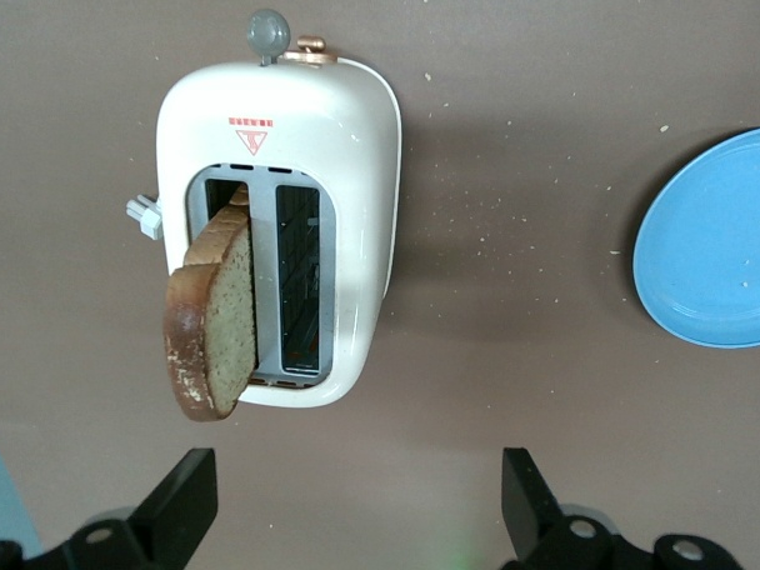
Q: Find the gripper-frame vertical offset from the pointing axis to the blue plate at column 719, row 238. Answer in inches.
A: Move the gripper 2.8 in up.
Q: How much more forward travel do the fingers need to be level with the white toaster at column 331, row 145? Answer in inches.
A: Estimated 4.1 in.
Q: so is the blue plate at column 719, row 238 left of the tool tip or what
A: no
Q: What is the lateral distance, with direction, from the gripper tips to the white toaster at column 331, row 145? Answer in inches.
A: Best guess: 0.8 in to the left.
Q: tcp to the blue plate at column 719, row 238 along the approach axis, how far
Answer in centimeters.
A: That'd be 26.0 cm.
